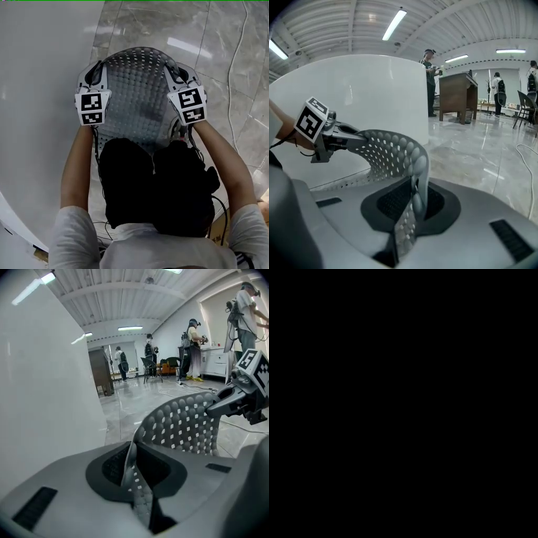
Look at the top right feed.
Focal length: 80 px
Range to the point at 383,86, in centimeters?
~34.8 cm
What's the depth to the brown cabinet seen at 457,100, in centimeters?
~94.9 cm
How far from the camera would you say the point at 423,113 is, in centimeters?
~51.1 cm
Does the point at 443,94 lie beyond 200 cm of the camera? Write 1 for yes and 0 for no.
0
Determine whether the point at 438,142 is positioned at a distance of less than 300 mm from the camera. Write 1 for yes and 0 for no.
0
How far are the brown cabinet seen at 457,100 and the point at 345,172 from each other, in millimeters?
~1430 mm
